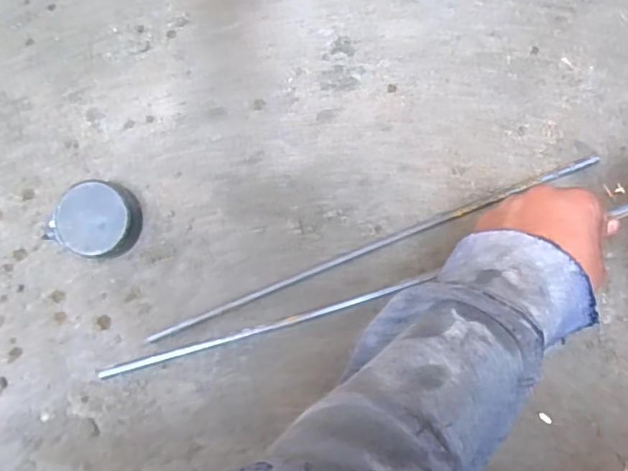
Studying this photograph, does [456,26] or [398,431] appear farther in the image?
[456,26]

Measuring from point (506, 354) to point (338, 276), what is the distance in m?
0.211

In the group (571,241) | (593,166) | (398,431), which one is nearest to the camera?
(398,431)

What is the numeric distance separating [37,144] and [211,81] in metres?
0.168

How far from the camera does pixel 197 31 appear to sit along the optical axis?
19.17 inches

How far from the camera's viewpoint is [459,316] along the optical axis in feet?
0.964

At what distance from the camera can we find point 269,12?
1.562ft

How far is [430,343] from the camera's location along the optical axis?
283mm

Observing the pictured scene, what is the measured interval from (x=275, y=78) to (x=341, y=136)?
7.6cm

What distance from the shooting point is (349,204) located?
1.548 feet

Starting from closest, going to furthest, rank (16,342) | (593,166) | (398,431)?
(398,431) < (593,166) < (16,342)

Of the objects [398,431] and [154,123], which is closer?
[398,431]

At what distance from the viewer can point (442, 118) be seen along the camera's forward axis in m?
0.466

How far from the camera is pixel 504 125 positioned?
1.520 ft

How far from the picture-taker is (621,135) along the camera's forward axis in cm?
45.6

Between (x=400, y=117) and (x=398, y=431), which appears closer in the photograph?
(x=398, y=431)

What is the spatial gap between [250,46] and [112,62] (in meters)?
0.123

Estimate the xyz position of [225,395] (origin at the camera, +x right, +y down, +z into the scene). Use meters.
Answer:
(-0.076, 0.139, 0.482)

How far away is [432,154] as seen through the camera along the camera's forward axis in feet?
1.533

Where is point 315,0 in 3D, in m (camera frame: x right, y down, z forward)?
(0.001, -0.199, 0.471)

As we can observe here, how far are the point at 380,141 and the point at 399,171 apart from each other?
0.099ft

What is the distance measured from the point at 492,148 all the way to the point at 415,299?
205 mm

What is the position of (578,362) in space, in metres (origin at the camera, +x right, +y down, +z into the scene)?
(0.216, 0.103, 0.455)
